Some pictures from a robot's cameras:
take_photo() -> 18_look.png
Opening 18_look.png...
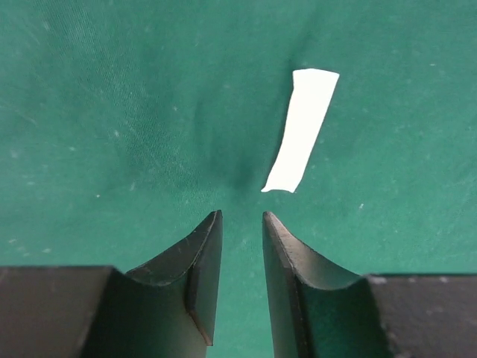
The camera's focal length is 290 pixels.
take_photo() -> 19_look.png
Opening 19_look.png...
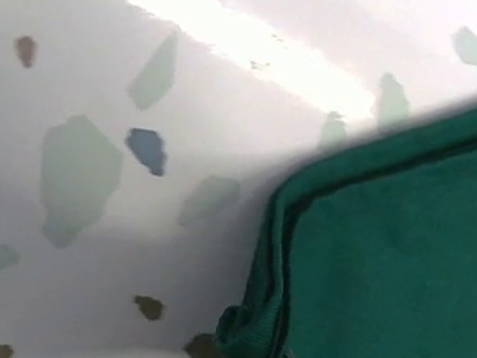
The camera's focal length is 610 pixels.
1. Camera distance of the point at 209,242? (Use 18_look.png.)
About 10.3 centimeters.
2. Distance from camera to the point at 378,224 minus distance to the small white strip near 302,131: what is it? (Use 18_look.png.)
Approximately 4.8 centimeters.
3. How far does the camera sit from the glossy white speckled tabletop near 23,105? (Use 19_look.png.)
About 11.6 centimeters from the camera.
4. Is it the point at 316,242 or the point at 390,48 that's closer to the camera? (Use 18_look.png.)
It looks like the point at 390,48 is nearer.
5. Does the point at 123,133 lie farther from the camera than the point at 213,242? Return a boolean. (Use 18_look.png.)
true
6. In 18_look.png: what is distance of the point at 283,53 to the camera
It's 13.2 centimeters away.
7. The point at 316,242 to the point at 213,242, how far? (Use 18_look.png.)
Around 11.5 centimeters, point to point.
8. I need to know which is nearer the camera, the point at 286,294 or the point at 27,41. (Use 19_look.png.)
The closer one is the point at 27,41.
